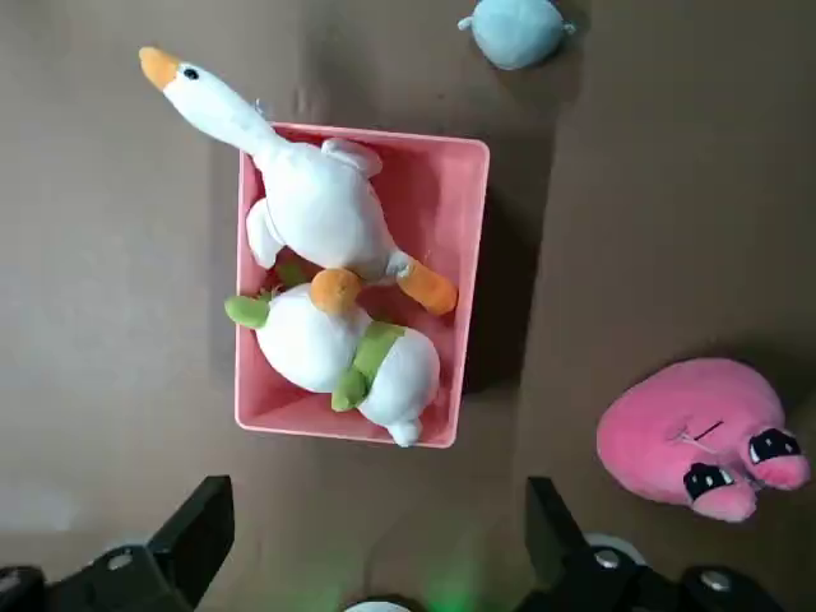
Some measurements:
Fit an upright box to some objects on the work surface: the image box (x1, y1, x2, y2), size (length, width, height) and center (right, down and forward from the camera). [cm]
- pink plush toy: [597, 358, 810, 521], [18.3, 8.0, 18.9], [29.9, 13.1, 52.2] cm

